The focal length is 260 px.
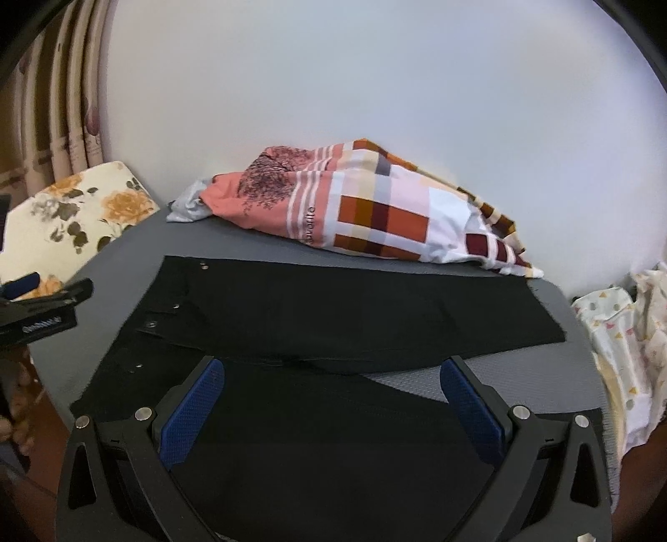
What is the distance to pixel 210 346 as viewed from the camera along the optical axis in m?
0.29

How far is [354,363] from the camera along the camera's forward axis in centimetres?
29.6

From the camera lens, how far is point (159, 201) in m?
0.74

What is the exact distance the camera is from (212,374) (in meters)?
0.10

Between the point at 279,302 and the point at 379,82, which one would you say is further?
the point at 379,82

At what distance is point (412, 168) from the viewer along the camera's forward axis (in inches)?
20.84

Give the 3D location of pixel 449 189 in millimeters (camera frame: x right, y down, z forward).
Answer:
(257, -207, 502)

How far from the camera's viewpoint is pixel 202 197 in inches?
21.38

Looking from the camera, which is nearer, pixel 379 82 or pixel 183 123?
pixel 379 82

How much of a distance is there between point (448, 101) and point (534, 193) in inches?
12.49

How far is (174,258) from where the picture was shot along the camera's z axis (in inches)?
16.35

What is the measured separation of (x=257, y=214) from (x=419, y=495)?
52.2cm

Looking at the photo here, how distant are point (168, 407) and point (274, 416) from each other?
187 millimetres

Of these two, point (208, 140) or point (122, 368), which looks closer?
point (122, 368)

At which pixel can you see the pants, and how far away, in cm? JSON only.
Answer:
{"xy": [333, 317], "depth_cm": 35.3}

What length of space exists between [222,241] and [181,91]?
522mm

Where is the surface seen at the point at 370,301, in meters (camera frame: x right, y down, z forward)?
(0.056, 0.028, 0.386)

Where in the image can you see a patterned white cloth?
(625, 342)

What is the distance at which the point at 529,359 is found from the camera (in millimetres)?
318
